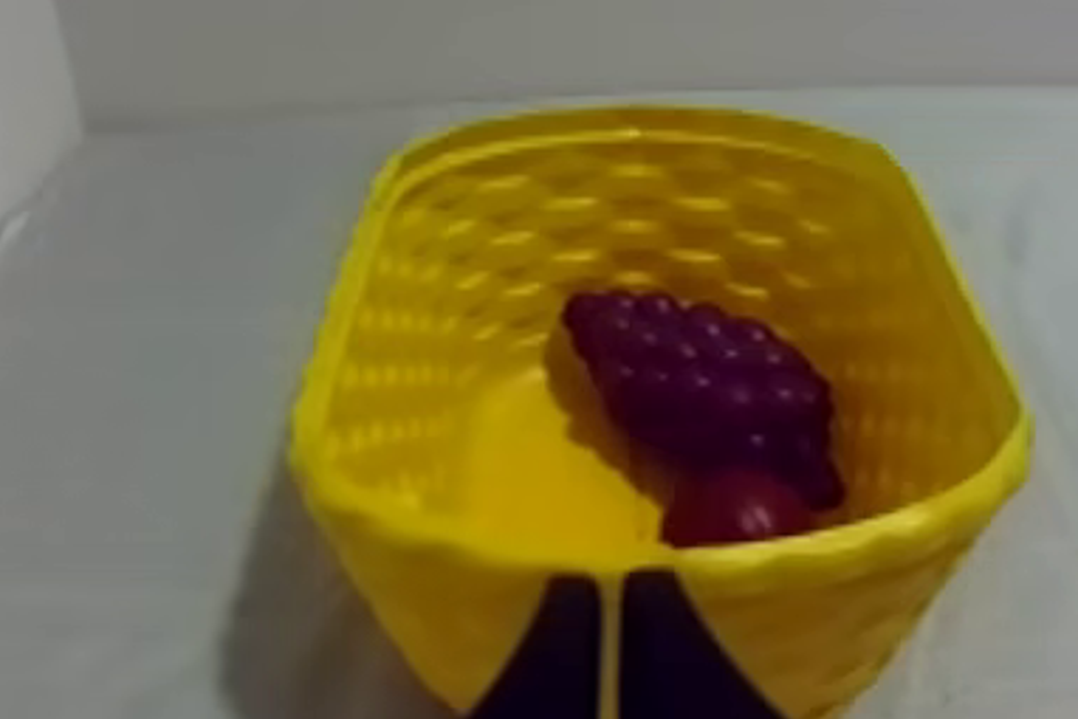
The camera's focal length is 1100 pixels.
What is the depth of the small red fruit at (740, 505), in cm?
33.9
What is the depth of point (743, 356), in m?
0.384
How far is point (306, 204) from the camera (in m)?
0.587
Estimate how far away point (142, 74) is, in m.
0.683
